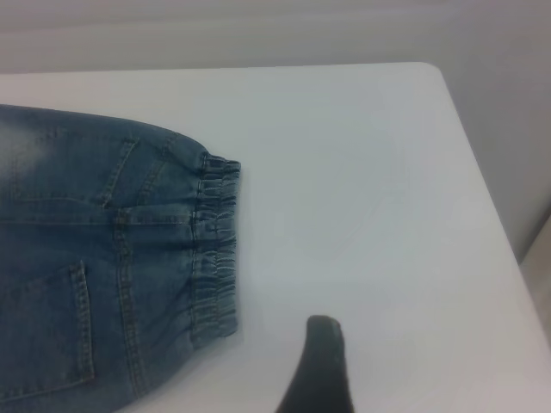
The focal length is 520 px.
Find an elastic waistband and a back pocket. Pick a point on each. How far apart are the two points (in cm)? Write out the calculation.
Elastic waistband: pixel (213, 288), depth ≈ 49.6 cm
Back pocket: pixel (45, 313), depth ≈ 47.8 cm
Difference in the image plane ≈ 15.1 cm
Depth difference = 49.6 − 47.8 = 1.8 cm
Straight-line distance = √(difference in the image plane² + depth difference²) = √(15.1² + 1.8²) = 15.2 cm
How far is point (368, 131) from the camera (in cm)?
65.2
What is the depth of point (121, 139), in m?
0.625
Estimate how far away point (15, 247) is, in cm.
52.6
